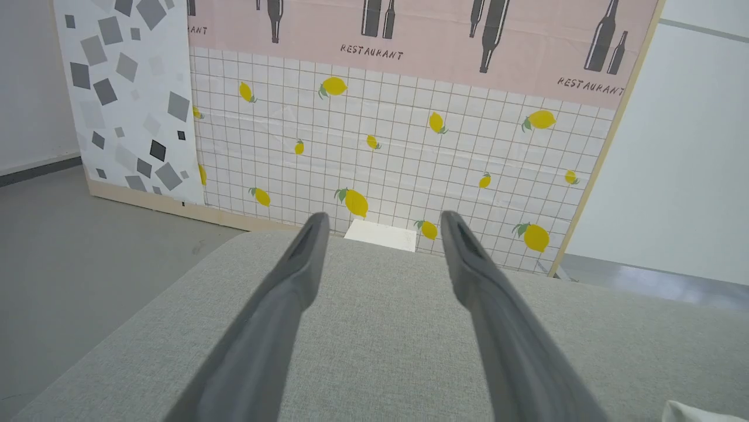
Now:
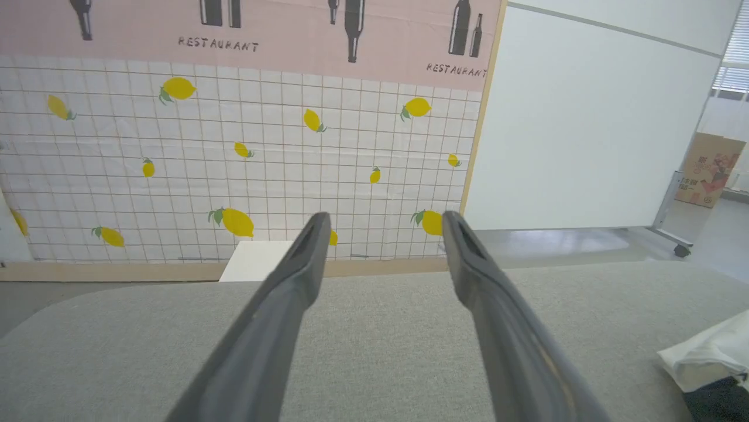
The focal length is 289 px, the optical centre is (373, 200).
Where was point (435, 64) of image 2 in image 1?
[567, 79]
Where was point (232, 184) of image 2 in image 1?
[357, 170]
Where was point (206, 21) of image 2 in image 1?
[364, 32]
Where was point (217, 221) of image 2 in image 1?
[341, 199]
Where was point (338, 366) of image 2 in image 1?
[459, 313]
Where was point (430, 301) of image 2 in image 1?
[537, 291]
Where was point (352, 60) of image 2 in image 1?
[483, 70]
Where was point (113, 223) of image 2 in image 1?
[265, 186]
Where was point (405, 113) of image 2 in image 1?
[526, 124]
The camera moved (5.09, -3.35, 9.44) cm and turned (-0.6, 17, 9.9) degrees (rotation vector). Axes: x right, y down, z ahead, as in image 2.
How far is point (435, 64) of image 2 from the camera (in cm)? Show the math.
Match in image 1: (567, 79)
Lens distortion: small
Corrected for the turn = (567, 79) rotated by (0.6, -17, -9.9) degrees = (442, 70)
Disparity in x = 442 - 435 = 7 px, too small to triangulate
Depth by eye ~ 77.0 cm
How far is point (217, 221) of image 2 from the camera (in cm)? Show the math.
Match in image 1: (341, 199)
Lens distortion: small
Corrected for the turn = (341, 199) rotated by (0.6, -17, -9.9) degrees = (249, 210)
Disparity in x = 249 - 217 = 32 px
Pixels from centre = 249 - 373 = -124 px
Depth = (focal length * move right - pixels from centre * move ahead) / disparity = (289 * 5.09 - (-124) * 9.44) / 32 = (1471.01 - (-1170.56)) / 32 = 2641.57 / 32 = 82.5 cm
